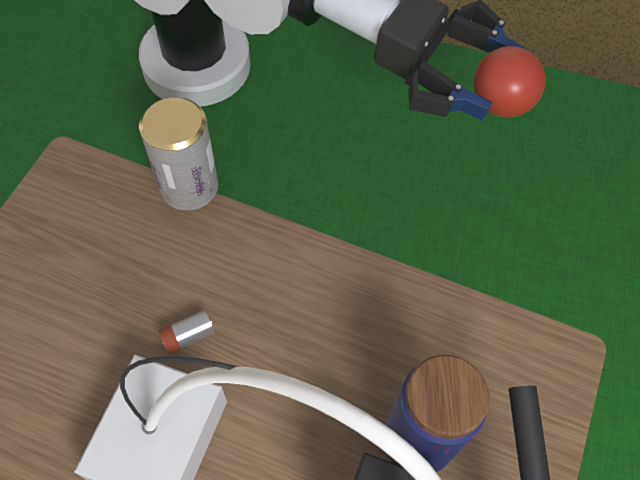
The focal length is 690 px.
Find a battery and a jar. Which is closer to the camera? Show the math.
Battery: at (186, 331), depth ~ 68.3 cm
Jar: at (440, 408), depth ~ 52.3 cm
Depths: 52.3 < 68.3
Closer: jar
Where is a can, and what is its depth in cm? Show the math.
Location: (180, 152)
Edges: (151, 163), (210, 144)
Span in the image = sqrt((210 - 151)**2 + (163 - 144)**2) = 62 px
Actual span ~ 6.2 cm
Depth = focal length * actual span / span in the image = 690 * 6.2 / 62 = 69.0 cm
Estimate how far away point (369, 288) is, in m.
0.74
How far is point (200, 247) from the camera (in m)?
0.76
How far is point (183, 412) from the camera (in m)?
0.61
